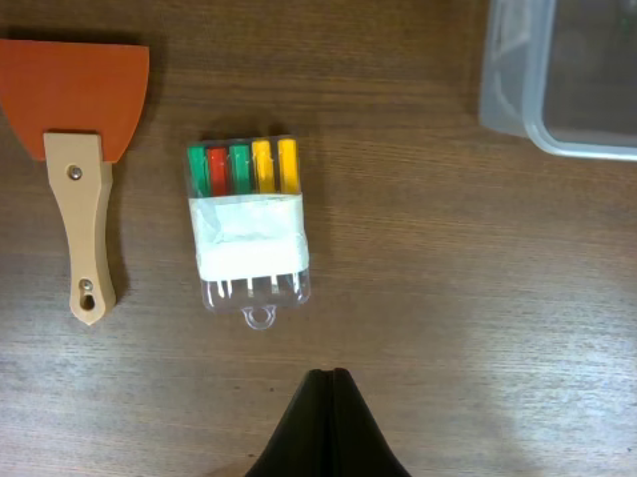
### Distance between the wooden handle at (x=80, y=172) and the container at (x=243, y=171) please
Straight line: 10.3cm.

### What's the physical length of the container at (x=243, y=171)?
close to 12.6cm

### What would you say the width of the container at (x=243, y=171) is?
About 6.8cm.

